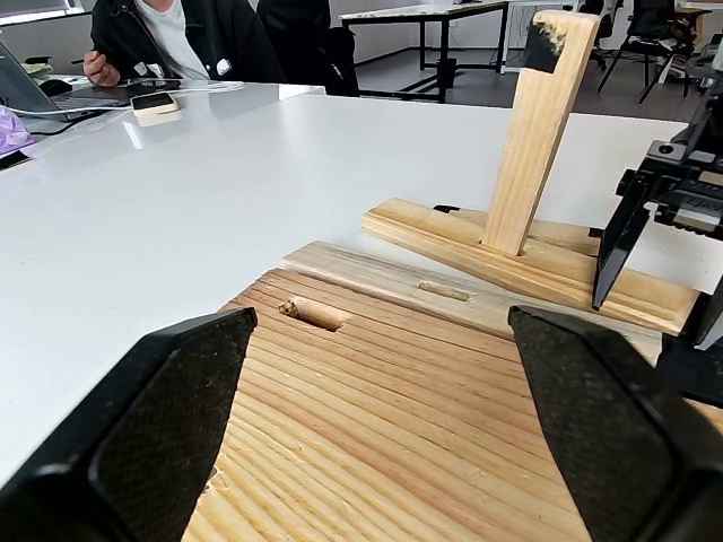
point-to-point distance the surface at (276, 524)–the surface at (512, 526)	75 millimeters
which nearer the surface at (524, 522) vs the surface at (262, 303)	the surface at (524, 522)
line length the surface at (66, 127) to the surface at (530, 199)	828 millimeters
range the surface at (262, 303) to the surface at (524, 522)	154 millimeters
the surface at (530, 199) camera distance	200 millimeters
